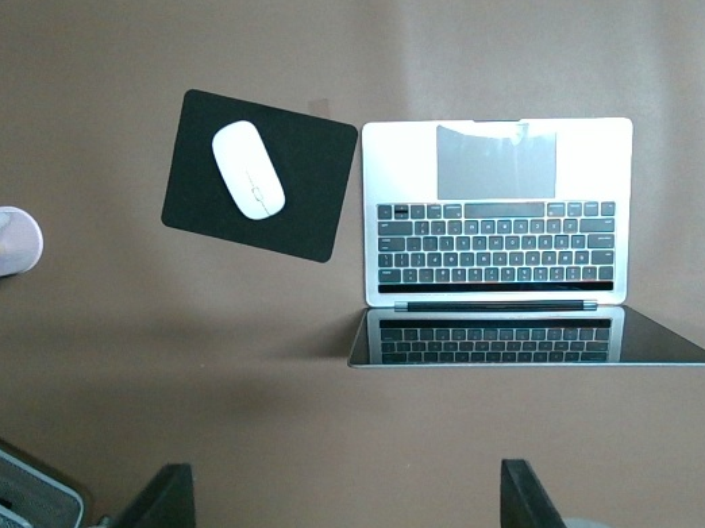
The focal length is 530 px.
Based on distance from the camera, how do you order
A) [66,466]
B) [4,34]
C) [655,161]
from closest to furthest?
[655,161] < [4,34] < [66,466]

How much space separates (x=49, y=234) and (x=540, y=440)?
644 millimetres

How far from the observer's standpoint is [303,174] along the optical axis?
24.14 inches

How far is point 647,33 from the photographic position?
0.564m

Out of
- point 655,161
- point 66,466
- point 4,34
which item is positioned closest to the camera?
point 655,161

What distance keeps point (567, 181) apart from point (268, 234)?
0.351 m

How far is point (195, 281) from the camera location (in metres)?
0.638

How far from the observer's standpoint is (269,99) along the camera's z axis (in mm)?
611

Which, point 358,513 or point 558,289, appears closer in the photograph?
point 558,289

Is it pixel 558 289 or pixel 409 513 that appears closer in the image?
pixel 558 289

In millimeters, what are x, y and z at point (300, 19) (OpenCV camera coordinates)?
(-58, -276, 600)

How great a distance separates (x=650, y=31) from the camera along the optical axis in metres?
0.563

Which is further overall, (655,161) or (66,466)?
(66,466)

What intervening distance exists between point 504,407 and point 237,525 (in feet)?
1.207

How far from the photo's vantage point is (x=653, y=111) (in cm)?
57.0

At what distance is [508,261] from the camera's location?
596 mm

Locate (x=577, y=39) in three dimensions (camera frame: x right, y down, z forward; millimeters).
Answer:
(251, -250, 572)

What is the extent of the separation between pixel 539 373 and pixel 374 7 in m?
0.462

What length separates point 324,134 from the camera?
1.991 ft

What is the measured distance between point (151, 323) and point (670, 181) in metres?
0.632

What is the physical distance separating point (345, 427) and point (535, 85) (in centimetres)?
45.8

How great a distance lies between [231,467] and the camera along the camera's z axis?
65.4 cm

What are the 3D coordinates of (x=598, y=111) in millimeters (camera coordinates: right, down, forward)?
(278, -172, 576)
